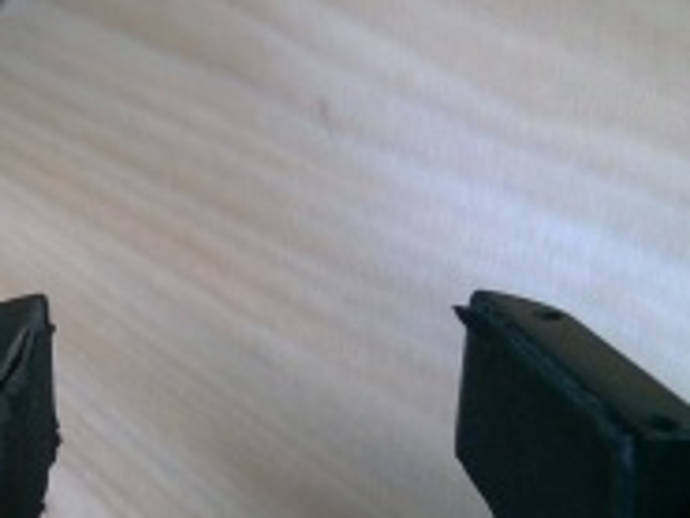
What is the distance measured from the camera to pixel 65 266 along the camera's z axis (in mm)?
163

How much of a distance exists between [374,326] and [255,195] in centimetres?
3.7

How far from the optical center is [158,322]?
0.526ft

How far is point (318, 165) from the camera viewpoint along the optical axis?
17.3 cm

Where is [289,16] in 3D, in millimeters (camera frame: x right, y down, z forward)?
(-13, -54, 184)

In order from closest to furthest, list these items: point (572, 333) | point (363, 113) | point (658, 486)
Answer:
point (658, 486)
point (572, 333)
point (363, 113)

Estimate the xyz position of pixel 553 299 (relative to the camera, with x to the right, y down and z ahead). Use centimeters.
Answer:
(3.9, 0.8, 16.5)

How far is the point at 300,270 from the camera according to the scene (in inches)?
6.49

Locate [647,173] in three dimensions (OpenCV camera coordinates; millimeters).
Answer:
(58, -17, 174)

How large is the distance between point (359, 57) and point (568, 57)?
0.043m

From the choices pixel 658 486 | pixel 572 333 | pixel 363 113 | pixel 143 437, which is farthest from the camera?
pixel 363 113

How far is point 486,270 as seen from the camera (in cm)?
16.7

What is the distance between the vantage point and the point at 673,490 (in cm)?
7.5

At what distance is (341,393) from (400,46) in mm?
77

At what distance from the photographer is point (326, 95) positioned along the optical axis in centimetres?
17.8

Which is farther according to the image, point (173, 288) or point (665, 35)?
point (665, 35)

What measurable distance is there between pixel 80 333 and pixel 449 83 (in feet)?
0.307

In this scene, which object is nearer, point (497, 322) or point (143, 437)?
point (497, 322)

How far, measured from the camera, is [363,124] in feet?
0.577

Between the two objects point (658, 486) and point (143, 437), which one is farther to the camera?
point (143, 437)

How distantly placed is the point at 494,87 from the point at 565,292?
0.151 feet

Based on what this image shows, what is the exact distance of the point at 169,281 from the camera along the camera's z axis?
163mm

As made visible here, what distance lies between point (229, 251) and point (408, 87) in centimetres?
5.2
